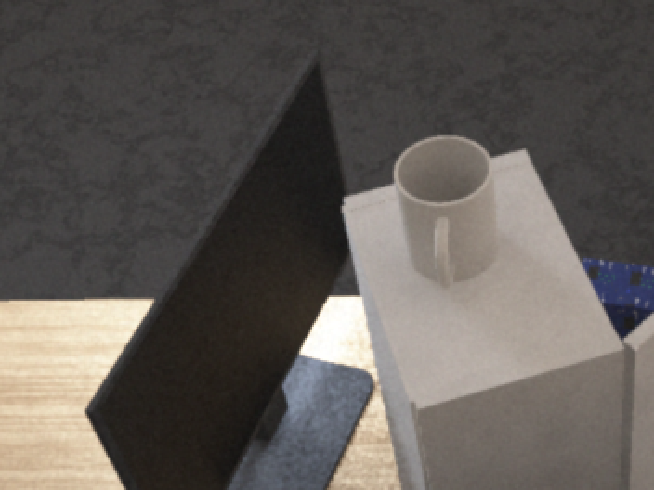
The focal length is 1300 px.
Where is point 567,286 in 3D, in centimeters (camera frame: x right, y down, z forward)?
(19.2, 3.3, 102.7)

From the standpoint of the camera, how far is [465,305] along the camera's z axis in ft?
3.379

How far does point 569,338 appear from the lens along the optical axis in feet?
3.252

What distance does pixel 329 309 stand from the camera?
1743 mm

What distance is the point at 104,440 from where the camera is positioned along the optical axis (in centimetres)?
121.6

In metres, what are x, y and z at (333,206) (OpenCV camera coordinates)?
(0.008, -0.047, 1.610)

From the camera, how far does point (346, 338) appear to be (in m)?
1.704

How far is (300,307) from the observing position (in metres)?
1.575

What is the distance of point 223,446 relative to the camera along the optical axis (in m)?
1.452

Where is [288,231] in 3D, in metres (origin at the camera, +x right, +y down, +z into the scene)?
(-0.043, -0.016, 1.501)

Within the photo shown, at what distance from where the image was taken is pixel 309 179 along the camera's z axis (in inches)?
60.06

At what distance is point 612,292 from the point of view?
1.564 meters
